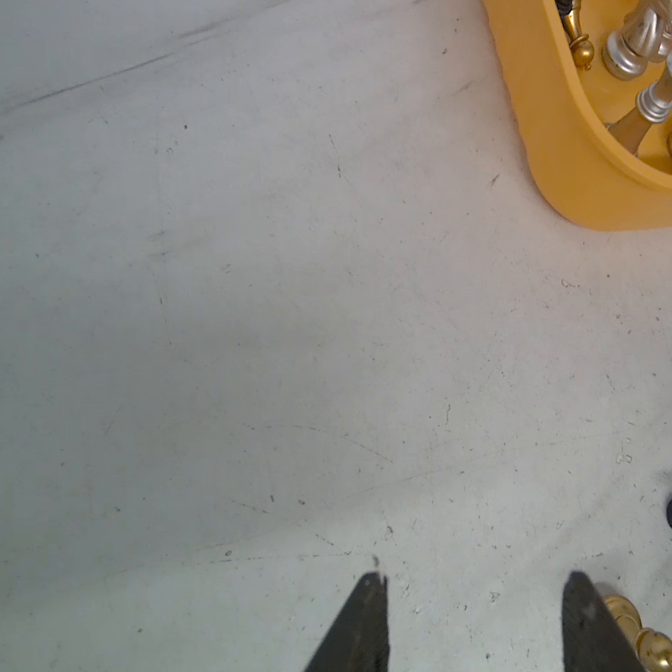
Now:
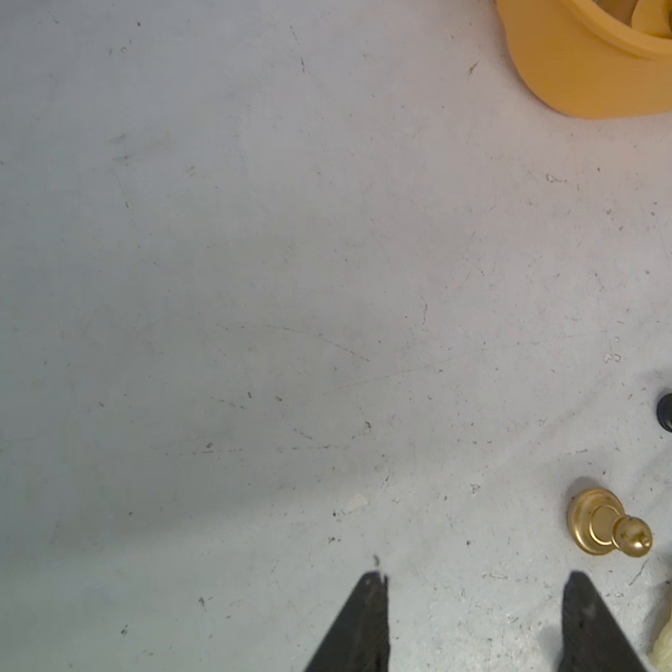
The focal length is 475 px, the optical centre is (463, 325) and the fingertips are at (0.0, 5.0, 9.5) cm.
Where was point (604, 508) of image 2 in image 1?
[624, 618]
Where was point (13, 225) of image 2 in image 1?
[43, 319]
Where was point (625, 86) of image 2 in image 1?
[632, 204]
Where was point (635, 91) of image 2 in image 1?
[645, 212]
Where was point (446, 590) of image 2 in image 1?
out of view
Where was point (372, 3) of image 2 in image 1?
[405, 117]
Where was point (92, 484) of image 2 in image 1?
[101, 597]
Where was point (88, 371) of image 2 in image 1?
[106, 473]
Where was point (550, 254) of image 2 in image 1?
[566, 356]
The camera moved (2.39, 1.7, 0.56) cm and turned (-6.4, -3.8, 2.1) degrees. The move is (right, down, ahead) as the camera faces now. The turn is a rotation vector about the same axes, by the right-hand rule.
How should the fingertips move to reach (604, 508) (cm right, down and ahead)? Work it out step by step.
In image 1: (624, 618)
Lens distortion: small
Corrected for the turn = (624, 618) rotated by (6.4, 3.8, -2.1) degrees = (659, 549)
Disparity in x = 659 - 604 = 55 px
Pixels from centre = 659 - 463 = 196 px
Depth = (focal length * move right - pixels from centre * move ahead) / disparity = (475 * 2.39 - 196 * 0.56) / 55 = (1135.25 - 109.76) / 55 = 1025.49 / 55 = 18.6 cm
Right of the camera ~ 5.5 cm
Down from the camera ~ 6.7 cm
Offset = (right, down, depth) - fingertips = (5.5, 6.7, 18.6) - (0.0, 5.0, 9.5) = (5.5, 1.7, 9.1) cm
Would the fingertips close on that exact spot? no
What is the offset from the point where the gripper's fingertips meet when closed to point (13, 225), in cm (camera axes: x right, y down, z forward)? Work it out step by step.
In image 1: (43, 319)
Lens distortion: small
Corrected for the turn = (43, 319) rotated by (6.4, 3.8, -2.1) degrees = (93, 282)
Disparity in x = 93 - 13 = 80 px
Pixels from centre = 93 - 463 = -370 px
Depth = (focal length * move right - pixels from centre * move ahead) / disparity = (475 * 2.39 - (-370) * 0.56) / 80 = (1135.25 - (-207.2)) / 80 = 1342.45 / 80 = 16.8 cm
Right of the camera ~ -16.0 cm
Down from the camera ~ -3.3 cm
Offset = (right, down, depth) - fingertips = (-16.0, -3.3, 16.8) - (0.0, 5.0, 9.5) = (-16.0, -8.3, 7.3) cm
Would the fingertips close on that exact spot? no
